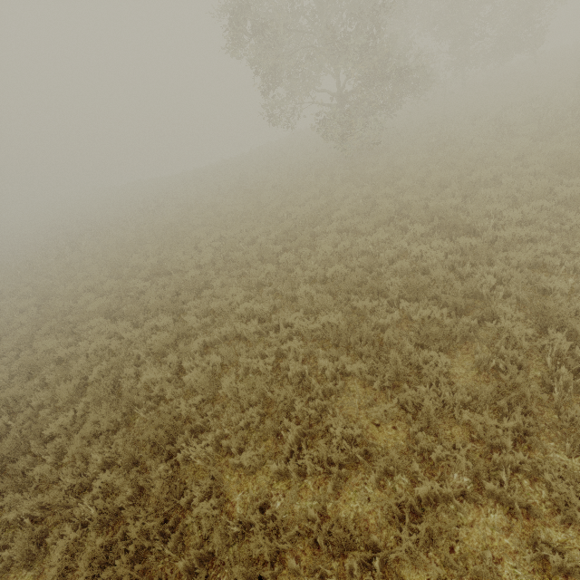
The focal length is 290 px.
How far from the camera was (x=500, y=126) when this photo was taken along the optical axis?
13312 millimetres

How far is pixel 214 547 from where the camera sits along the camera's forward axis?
3646 millimetres

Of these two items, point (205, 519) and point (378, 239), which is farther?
point (378, 239)

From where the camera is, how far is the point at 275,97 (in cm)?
1847

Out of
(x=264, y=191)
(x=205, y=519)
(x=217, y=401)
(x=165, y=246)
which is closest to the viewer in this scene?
(x=205, y=519)

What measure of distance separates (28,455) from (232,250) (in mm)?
8175

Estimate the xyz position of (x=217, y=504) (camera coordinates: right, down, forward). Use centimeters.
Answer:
(-104, 309, 418)

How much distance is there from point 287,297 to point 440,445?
5078 millimetres

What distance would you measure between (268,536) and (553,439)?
159 inches

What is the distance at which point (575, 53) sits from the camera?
23.0 metres

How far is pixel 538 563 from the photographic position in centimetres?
308

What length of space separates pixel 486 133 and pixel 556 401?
14.4 meters

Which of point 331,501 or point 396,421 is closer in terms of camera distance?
point 331,501

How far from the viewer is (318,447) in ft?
14.0

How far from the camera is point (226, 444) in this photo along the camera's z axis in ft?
16.5

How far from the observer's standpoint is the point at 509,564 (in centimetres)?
313

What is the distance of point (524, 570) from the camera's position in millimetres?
3070

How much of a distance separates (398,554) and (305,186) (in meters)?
15.4

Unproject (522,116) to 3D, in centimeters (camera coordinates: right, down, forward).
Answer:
(1188, -887, 1482)

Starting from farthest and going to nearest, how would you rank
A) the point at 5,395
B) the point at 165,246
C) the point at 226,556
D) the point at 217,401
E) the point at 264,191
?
the point at 264,191, the point at 165,246, the point at 5,395, the point at 217,401, the point at 226,556
